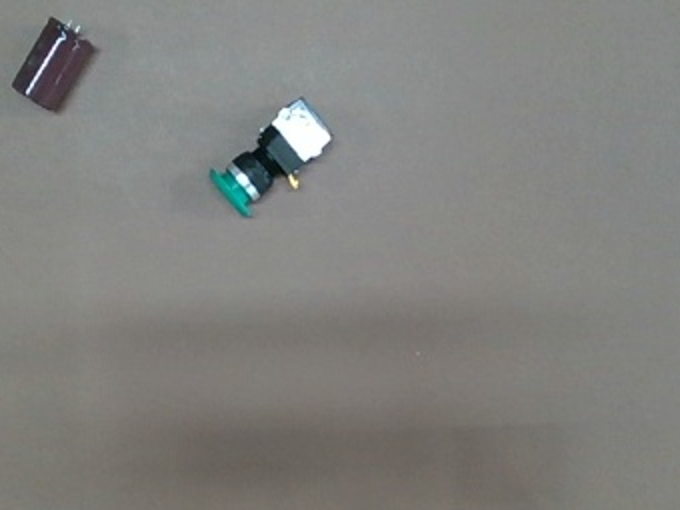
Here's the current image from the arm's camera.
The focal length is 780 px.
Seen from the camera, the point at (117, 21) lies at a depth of 504 millimeters.
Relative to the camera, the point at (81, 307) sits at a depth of 519 millimeters.
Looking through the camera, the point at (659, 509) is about 569 millimeters away.
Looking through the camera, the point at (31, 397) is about 521 millimeters away.
